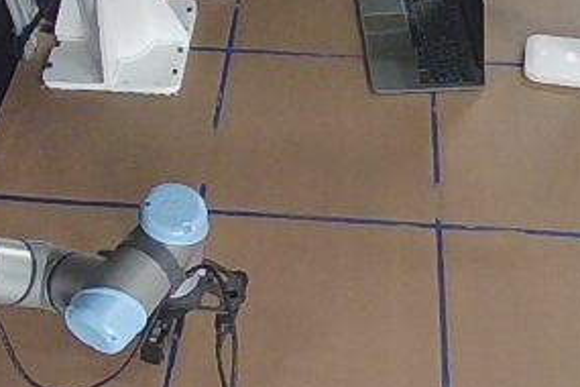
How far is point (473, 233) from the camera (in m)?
1.225
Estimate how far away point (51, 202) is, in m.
1.263
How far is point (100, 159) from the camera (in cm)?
131.7
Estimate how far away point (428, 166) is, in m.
1.312
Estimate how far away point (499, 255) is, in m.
1.203
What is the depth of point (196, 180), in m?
1.294
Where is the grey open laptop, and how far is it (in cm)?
(434, 37), 149.5 cm
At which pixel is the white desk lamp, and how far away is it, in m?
(556, 62), 1.434 m
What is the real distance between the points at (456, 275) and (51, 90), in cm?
81.8
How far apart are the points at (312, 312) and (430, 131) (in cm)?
43.3
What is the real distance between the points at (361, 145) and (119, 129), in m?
0.436
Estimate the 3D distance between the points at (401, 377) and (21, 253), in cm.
55.4
